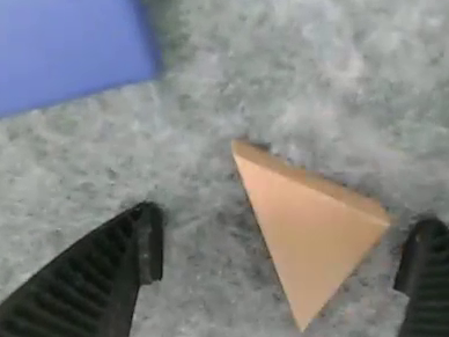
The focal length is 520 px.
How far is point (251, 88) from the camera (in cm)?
10.2
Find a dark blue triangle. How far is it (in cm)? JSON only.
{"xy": [38, 6], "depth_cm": 8.7}
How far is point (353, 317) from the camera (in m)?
0.127
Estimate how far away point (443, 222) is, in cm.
10.9
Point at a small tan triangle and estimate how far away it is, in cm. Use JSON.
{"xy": [310, 226], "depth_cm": 10.4}
